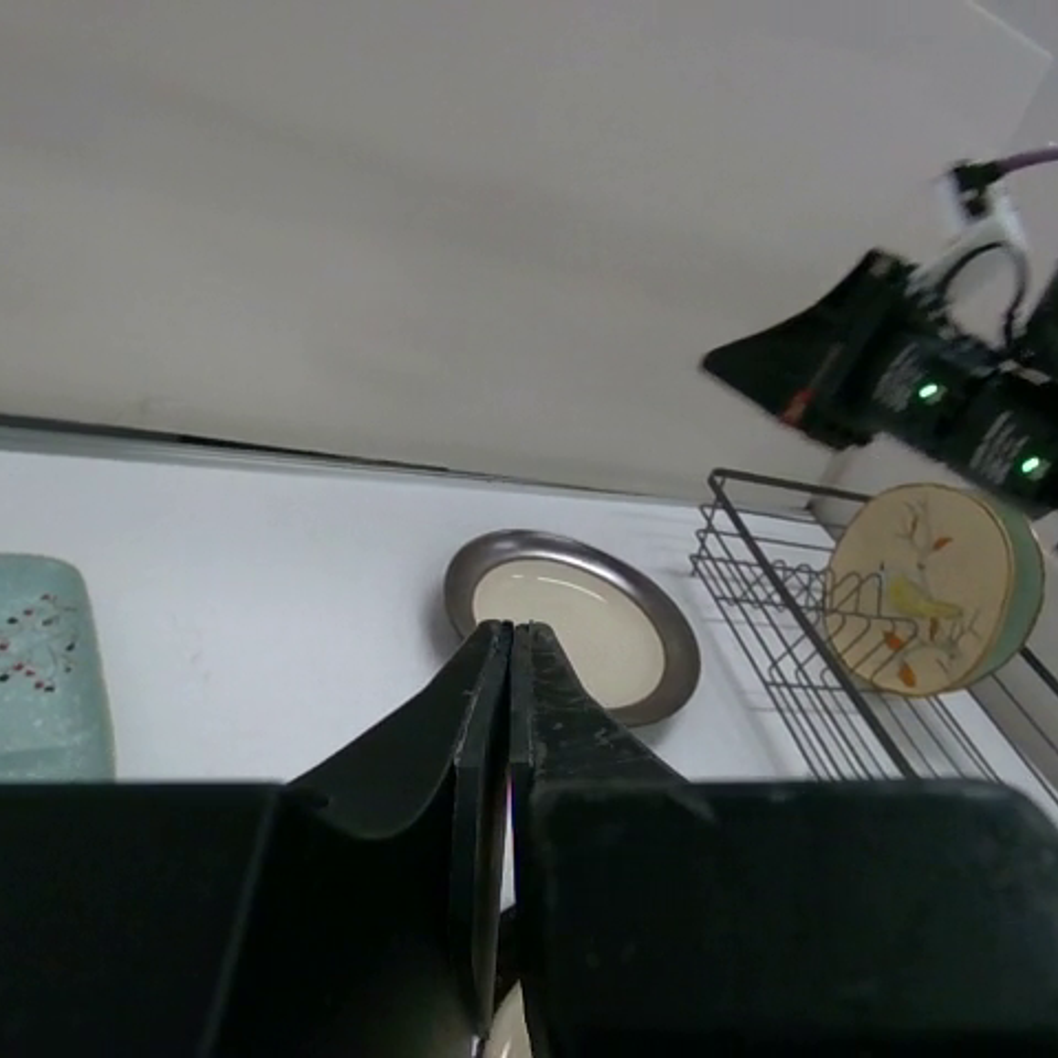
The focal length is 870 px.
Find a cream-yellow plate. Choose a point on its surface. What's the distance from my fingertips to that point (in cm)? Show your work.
Where the fingertips would meet: pixel (510, 636), depth ~ 14.9 cm
Cream-yellow plate: pixel (931, 600), depth ~ 77.0 cm
Ahead = object depth - fingertip depth = 77.0 - 14.9 = 62.1 cm
Right of the fingertips ~ 35.3 cm
Down from the fingertips ~ 3.6 cm
Distance = sqrt(ahead**2 + right**2 + down**2) = sqrt(62.1**2 + 35.3**2 + 3.6**2) = 71.5 cm
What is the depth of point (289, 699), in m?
0.563
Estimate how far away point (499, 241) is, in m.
0.746
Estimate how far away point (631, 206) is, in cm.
77.2
